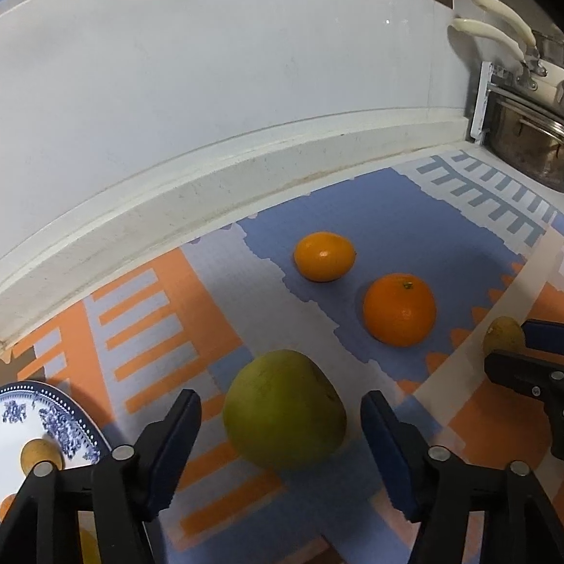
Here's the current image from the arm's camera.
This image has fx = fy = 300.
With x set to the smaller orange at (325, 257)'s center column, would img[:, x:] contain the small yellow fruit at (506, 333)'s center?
Yes

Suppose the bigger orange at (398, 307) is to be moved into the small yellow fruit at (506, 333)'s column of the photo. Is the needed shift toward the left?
No

